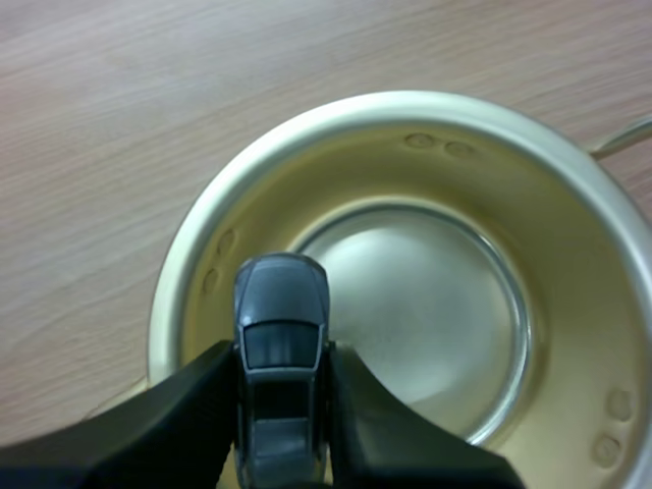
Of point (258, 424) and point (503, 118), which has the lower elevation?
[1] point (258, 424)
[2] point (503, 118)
2
